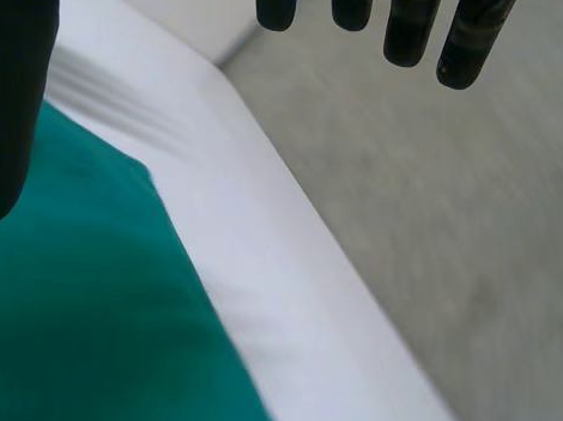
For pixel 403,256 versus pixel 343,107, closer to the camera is pixel 403,256.
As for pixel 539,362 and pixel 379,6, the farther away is pixel 379,6.
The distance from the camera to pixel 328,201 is 692 millimetres.
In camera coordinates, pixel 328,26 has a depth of 768 millimetres.
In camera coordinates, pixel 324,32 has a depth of 771 millimetres.
